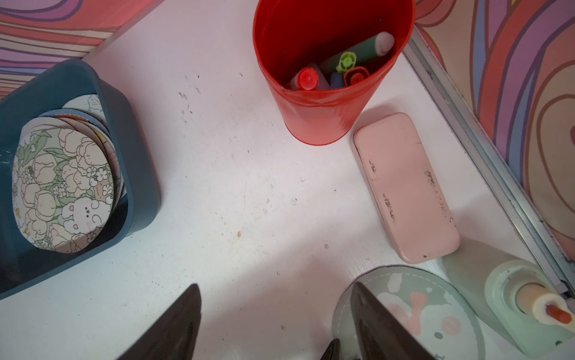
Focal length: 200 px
**Which way is the pink oblong case seen at 405,187 from the fingertips, left or right, and how far?
A) left: 0.151 metres
B) right: 0.151 metres**
B

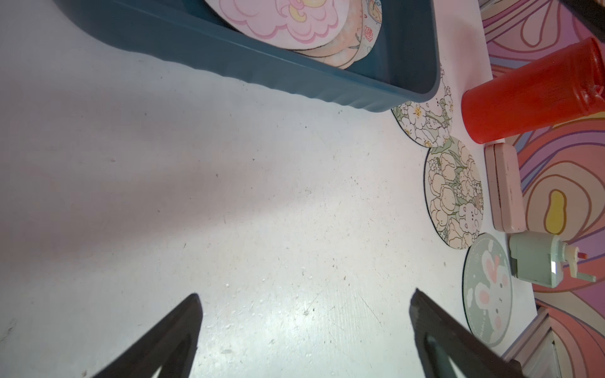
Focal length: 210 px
**Which way is the grey-green rabbit coaster seen at 487,291 from the fingertips, left or right, and how far?
A) right: 0.323 metres
B) left: 0.323 metres**
A

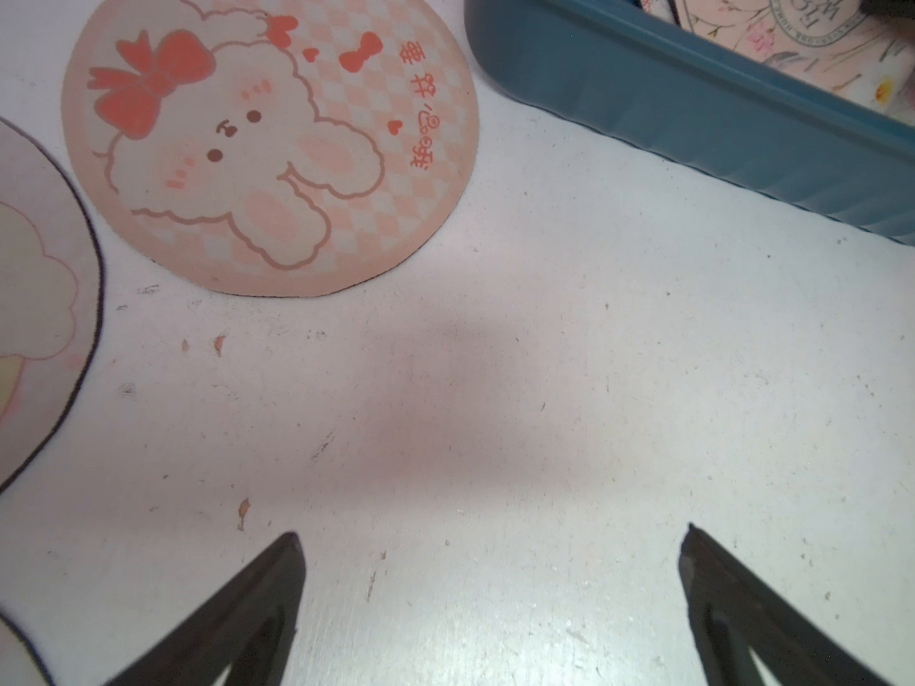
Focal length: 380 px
**Which way is the rabbit coaster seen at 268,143 from the fingertips, left or right, and how far?
A) left: 0.100 metres
B) right: 0.100 metres**
A

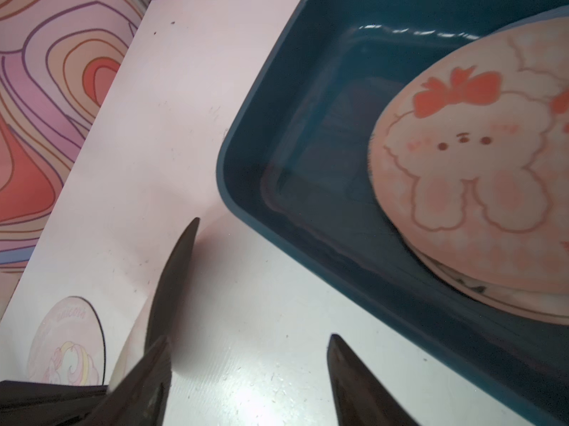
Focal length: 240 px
**Which way is the pink rabbit coaster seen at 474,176 from the fingertips, left or right, and how far?
A) left: 0.154 metres
B) right: 0.154 metres**
B

